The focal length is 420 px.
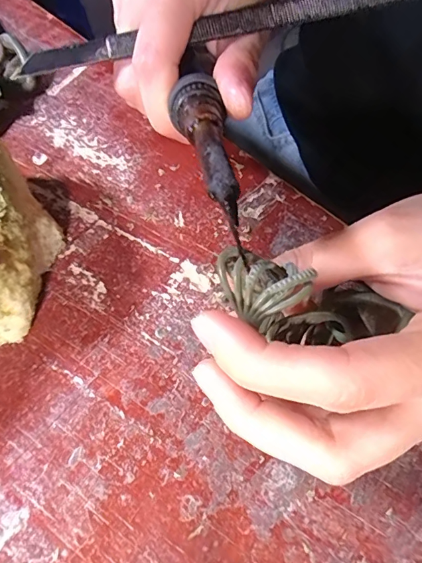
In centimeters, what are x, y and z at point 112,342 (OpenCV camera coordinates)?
(-4.0, 2.5, 16.8)

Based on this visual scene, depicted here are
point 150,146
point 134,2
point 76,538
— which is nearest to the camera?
point 76,538

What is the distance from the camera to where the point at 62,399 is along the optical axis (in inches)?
6.24

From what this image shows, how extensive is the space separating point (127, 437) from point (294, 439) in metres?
0.07

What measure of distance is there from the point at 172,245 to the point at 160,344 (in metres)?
0.04

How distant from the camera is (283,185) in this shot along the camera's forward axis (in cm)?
20.2

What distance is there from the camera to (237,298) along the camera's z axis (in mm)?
120

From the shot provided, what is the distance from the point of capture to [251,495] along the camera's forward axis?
150 millimetres

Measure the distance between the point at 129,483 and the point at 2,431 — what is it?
50mm

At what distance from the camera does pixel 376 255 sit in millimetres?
134

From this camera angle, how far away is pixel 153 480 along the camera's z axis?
15.0cm

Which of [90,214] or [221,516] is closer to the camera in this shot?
[221,516]

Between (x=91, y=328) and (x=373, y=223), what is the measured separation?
11.3 cm

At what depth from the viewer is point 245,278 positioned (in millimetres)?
120

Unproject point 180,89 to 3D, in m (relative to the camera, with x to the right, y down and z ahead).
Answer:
(-0.012, -0.071, 0.157)

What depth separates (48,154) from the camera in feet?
0.66

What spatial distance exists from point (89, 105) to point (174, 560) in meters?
0.20

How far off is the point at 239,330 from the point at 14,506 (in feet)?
0.34

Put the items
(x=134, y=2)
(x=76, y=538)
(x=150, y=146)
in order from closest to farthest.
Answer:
(x=76, y=538), (x=134, y=2), (x=150, y=146)

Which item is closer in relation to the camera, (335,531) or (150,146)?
(335,531)

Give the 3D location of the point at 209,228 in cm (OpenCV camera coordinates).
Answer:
(-0.1, -2.4, 19.1)

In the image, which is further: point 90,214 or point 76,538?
point 90,214

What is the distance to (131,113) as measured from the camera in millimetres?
214
